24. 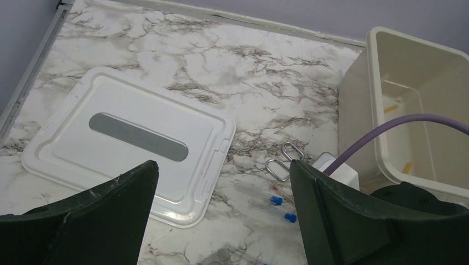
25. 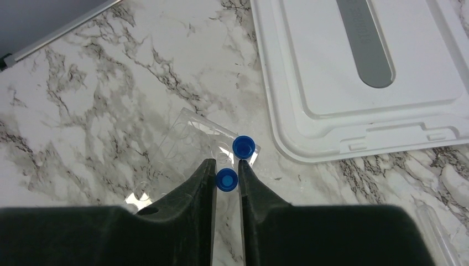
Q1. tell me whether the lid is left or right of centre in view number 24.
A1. left

